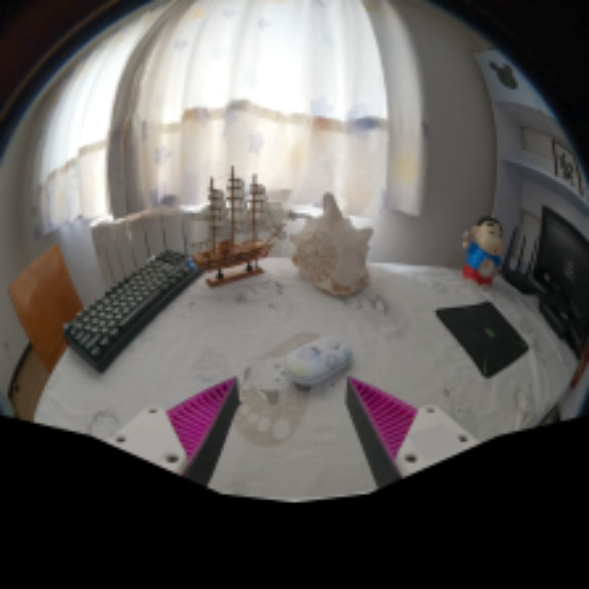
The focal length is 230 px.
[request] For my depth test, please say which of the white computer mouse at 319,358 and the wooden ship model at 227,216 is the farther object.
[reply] wooden ship model
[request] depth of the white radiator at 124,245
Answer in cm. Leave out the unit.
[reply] 71.4
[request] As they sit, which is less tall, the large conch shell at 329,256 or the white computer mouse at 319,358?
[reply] white computer mouse
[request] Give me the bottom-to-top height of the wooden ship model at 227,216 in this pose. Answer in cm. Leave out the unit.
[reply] 19.9
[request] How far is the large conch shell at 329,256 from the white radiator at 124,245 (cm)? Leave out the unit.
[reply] 79.9
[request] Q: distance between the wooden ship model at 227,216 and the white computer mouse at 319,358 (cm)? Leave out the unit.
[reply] 30.9
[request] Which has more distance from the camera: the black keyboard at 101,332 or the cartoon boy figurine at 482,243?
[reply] cartoon boy figurine
